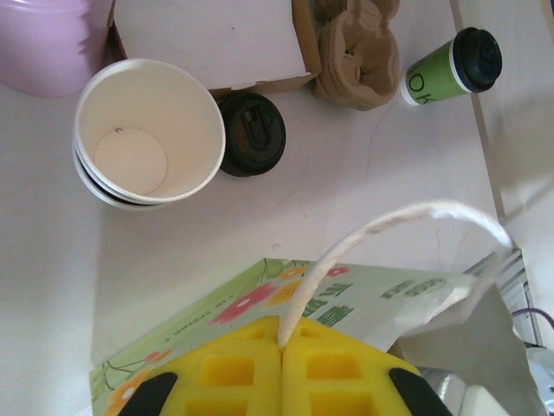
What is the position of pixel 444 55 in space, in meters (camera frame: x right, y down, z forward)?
(0.231, -0.211, 0.467)

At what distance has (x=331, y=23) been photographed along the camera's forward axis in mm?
396

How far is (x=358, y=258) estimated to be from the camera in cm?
48.0

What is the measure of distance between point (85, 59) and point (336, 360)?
29.7 cm

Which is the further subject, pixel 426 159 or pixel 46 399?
pixel 426 159

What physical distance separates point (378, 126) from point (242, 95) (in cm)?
24.8

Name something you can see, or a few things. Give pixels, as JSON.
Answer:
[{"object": "bag handle", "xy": [389, 221]}]

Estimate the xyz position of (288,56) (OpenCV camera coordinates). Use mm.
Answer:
(13, -177, 398)

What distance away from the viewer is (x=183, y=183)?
0.845 feet

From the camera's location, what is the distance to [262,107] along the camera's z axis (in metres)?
0.36

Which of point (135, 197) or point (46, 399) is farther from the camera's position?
point (46, 399)

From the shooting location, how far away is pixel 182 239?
0.36 m

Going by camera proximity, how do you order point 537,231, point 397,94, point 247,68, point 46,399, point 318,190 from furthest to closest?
point 537,231 > point 397,94 > point 318,190 > point 247,68 > point 46,399

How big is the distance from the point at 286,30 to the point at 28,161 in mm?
301

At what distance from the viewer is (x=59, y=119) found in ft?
1.01

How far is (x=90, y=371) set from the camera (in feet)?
1.02

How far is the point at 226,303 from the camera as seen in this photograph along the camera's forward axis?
0.33 m

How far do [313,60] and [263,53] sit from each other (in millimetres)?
59
